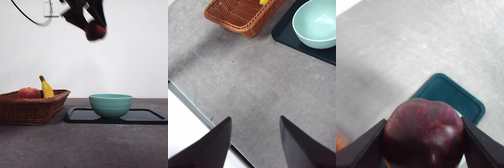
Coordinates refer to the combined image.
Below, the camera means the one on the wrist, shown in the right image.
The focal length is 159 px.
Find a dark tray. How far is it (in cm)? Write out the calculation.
Pixel: (449, 92)
Endpoints: (423, 84), (485, 110)
Size in the image = √((485 − 423)² + (110 − 84)²) = 67 px
Actual size ≈ 16.7 cm
Depth = focal length × actual size / size in the image = 159 × 16.7 / 67 = 39.6 cm
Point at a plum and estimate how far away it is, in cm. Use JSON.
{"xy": [424, 134], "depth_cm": 8.8}
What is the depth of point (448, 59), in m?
0.456
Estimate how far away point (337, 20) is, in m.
0.484
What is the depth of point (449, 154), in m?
0.088
